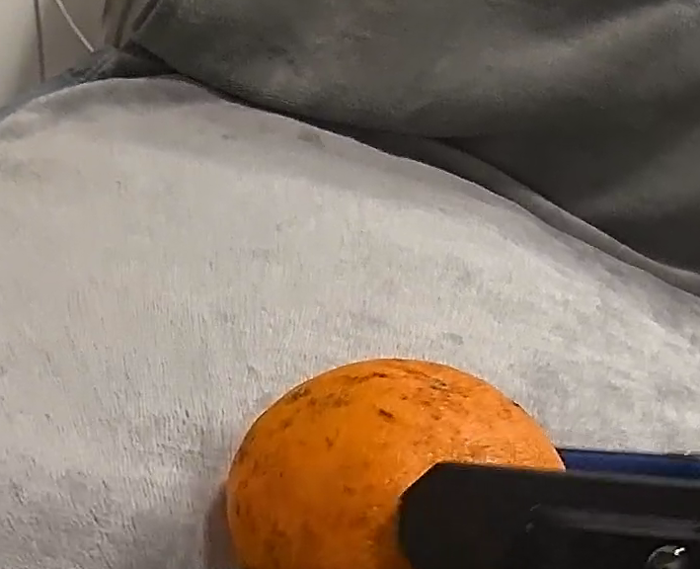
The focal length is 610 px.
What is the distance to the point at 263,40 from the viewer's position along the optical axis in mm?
312

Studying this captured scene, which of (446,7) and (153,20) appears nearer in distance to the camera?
(153,20)

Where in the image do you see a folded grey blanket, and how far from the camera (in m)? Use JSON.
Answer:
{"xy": [490, 16], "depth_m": 0.297}

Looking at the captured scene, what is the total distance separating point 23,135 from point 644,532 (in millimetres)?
273

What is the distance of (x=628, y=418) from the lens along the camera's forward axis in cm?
21.8

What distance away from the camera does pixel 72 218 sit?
8.05 inches

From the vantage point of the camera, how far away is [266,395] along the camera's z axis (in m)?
0.17

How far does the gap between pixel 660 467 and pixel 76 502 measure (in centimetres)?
13.6

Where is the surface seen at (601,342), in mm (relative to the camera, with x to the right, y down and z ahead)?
(113, 23, 257)

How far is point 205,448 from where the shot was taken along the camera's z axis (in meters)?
0.14

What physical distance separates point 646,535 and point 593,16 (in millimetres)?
302

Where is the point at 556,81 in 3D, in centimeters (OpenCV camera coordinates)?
(10.5, -11.4, 30.2)

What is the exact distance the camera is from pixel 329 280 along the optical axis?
0.727ft

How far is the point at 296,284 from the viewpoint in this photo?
214mm

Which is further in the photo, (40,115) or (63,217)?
(40,115)

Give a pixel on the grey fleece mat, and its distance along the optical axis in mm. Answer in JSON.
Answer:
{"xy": [45, 322], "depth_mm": 162}

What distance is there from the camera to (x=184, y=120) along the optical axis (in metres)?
0.29

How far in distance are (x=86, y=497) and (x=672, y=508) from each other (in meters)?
0.12

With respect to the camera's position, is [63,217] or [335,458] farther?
[63,217]
